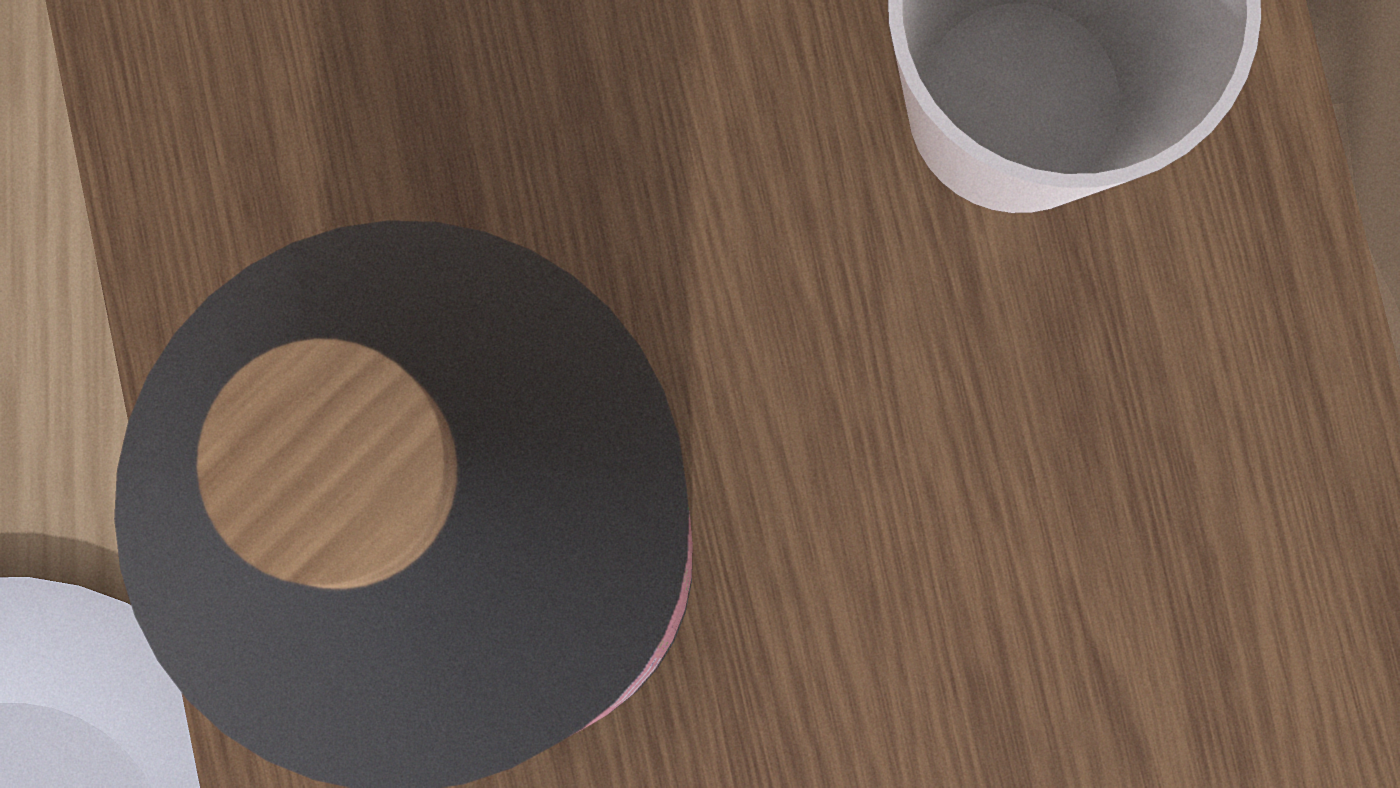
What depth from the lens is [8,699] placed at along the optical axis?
84.1cm

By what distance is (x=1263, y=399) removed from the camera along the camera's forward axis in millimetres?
608

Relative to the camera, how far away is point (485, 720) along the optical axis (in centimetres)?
35.5

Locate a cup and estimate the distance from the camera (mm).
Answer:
(1065,89), 613 mm

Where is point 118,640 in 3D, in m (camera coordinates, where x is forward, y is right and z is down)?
(0.834, -0.200, 0.085)

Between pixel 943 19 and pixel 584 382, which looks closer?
pixel 584 382

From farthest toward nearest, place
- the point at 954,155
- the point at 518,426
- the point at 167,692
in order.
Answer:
the point at 167,692 → the point at 954,155 → the point at 518,426

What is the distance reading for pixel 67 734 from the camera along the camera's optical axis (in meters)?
0.840

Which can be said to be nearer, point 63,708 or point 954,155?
point 954,155

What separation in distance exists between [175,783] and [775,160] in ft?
1.160

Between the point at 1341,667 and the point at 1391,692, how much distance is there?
14 millimetres

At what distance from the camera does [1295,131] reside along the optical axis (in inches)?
24.24

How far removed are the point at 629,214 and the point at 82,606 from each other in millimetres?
317

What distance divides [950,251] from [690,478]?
3.43 inches

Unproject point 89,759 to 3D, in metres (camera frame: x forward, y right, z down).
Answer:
(0.839, -0.211, 0.126)

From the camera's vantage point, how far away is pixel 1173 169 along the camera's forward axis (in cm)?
61.5

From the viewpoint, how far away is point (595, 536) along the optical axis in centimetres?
34.9

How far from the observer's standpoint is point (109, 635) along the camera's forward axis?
0.834 m
